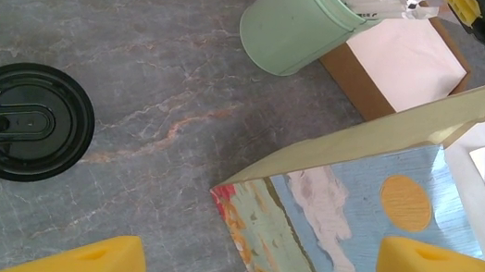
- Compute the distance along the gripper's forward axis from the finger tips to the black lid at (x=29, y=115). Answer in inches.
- 7.3 in
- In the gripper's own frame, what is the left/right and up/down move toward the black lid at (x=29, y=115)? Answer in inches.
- left 7.2 in, down 2.0 in
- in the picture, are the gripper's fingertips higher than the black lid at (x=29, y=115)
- no
